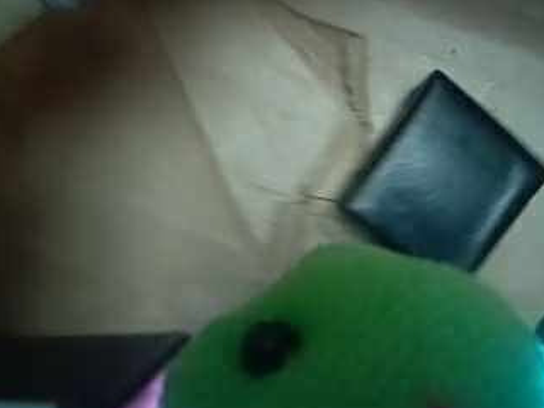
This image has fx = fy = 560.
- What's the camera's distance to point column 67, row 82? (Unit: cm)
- About 16.8 centimeters
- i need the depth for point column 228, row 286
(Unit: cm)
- About 16.8 centimeters
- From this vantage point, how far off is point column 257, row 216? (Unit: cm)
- About 16.7 centimeters
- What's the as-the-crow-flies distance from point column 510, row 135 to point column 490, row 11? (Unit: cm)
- About 3.9 centimeters
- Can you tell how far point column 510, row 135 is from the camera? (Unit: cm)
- About 16.2 centimeters
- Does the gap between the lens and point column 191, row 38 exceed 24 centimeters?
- Nope
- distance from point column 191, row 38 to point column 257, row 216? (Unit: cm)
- About 5.6 centimeters
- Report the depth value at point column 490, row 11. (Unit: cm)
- About 16.2 centimeters
